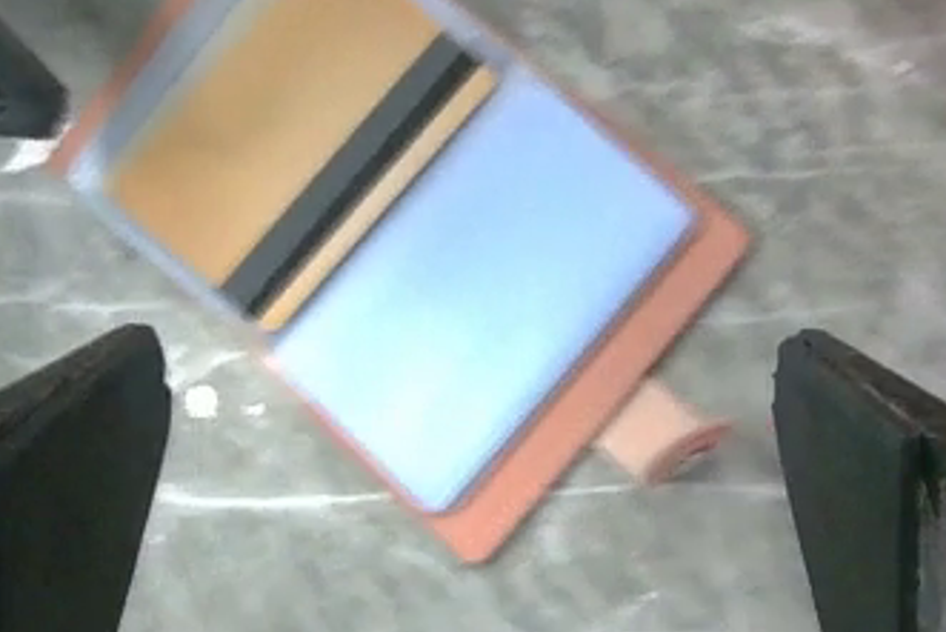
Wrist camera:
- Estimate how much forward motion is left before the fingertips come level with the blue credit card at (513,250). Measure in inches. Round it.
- 3in
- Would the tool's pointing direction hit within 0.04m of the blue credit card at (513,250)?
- no
